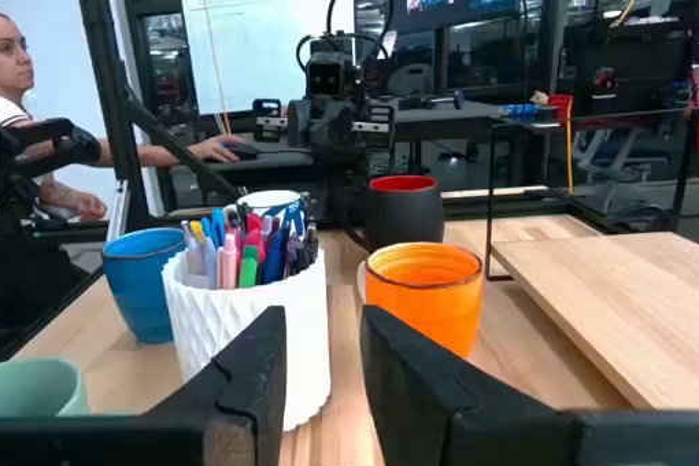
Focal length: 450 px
Tell me the sideways distance I'd have to cover to line up with the pale green mug @ (29,388). (Unit: mm) Roughly is fine.
170 millimetres left
Tell me the sideways distance I'd have to cover to line up with the pen cup @ (213,314). (Unit: mm) Roughly is fine.
58 millimetres left
Tell me the sideways distance I'd have to cover to line up with the orange mug @ (420,292). (Unit: mm) Roughly is fine.
81 millimetres right
Along the viewing direction, how far away is the pale green mug @ (29,388), in mm? Roughly is fine.
Roughly 273 millimetres
